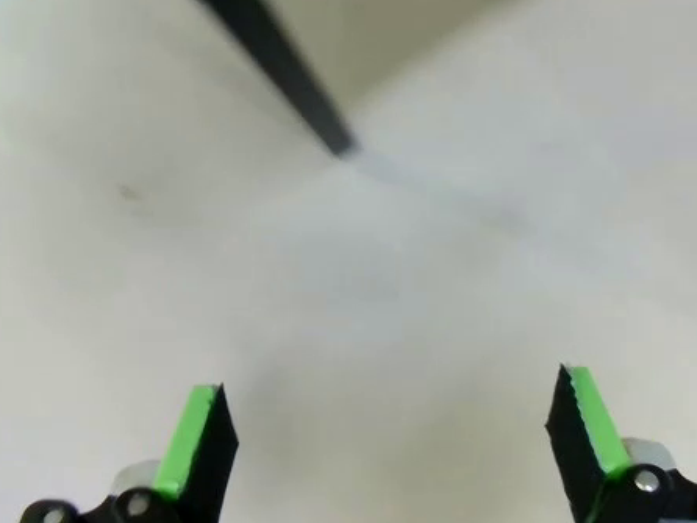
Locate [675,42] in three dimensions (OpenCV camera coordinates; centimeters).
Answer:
(15.5, -10.1, 22.2)

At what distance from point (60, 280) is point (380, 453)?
17.7 cm

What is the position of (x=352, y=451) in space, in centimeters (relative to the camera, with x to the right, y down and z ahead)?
(0.2, 8.3, 23.8)

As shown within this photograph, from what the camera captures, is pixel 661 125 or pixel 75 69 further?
pixel 75 69

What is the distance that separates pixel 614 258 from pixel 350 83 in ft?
0.456

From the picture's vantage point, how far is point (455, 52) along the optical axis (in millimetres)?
237

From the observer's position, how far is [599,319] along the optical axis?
0.737ft

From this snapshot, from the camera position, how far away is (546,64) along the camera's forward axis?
23.1 cm

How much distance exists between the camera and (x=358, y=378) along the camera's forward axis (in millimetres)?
239

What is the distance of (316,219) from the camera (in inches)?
9.58

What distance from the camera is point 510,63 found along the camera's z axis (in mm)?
233

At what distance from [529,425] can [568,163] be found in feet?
0.373

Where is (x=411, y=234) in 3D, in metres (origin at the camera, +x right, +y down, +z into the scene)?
(0.027, -0.011, 0.237)

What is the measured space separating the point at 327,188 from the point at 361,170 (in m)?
0.017

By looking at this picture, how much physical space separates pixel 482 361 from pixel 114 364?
6.70 inches

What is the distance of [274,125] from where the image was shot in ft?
0.812

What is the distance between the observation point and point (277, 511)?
24.2 cm

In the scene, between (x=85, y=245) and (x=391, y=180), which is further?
(x=85, y=245)

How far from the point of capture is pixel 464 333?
23.3 cm

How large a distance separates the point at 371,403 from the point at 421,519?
5.8 centimetres

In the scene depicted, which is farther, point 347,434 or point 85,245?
point 85,245
